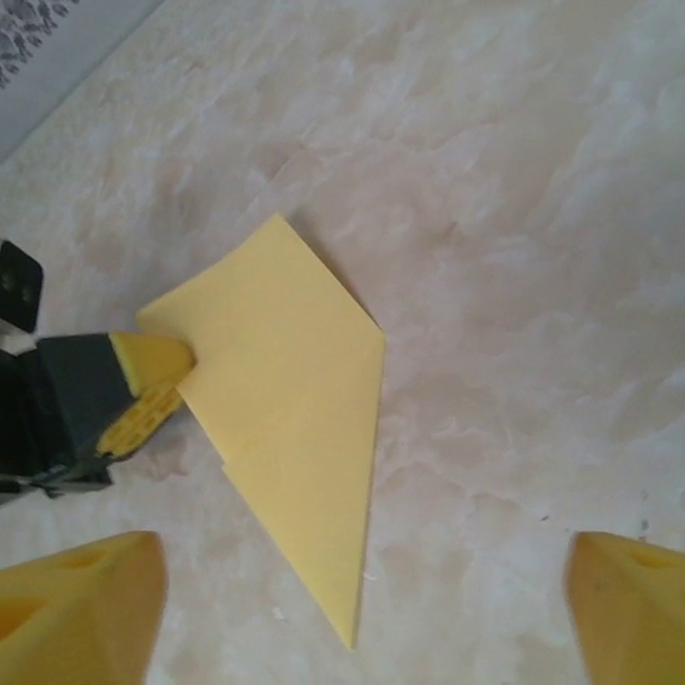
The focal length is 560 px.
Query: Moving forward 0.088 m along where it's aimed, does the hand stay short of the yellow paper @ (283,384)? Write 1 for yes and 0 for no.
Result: 1
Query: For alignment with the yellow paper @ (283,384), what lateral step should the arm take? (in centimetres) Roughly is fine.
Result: 4 cm left
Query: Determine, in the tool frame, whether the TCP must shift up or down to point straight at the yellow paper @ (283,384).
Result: down
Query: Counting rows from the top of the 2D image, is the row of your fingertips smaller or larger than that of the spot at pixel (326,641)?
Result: smaller
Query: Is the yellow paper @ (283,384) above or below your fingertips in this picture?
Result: above
